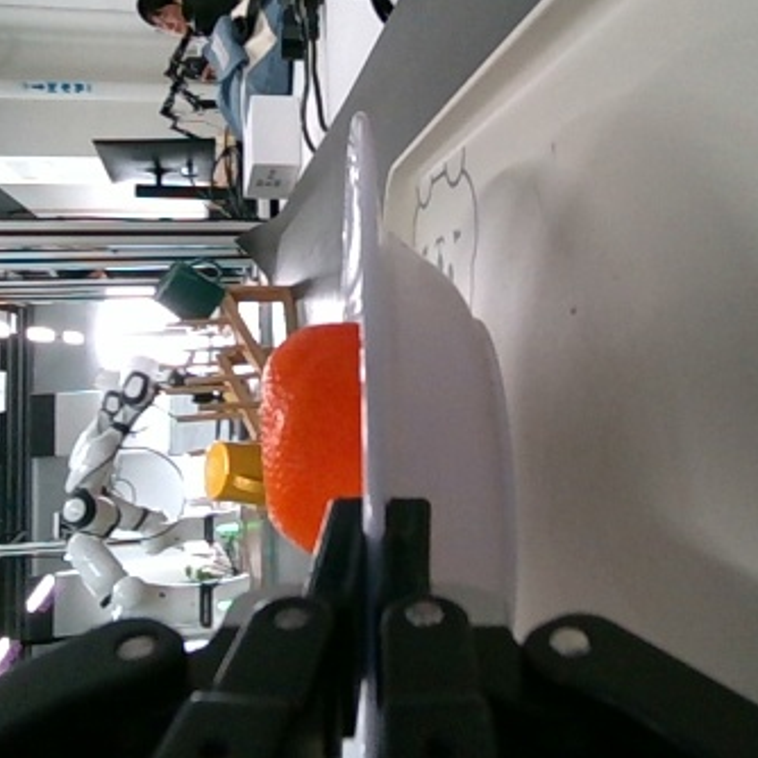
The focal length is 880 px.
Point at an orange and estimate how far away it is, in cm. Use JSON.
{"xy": [314, 375], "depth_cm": 22.2}
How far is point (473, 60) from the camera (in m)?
0.35
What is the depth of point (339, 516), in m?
0.15
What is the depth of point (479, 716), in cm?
9.2
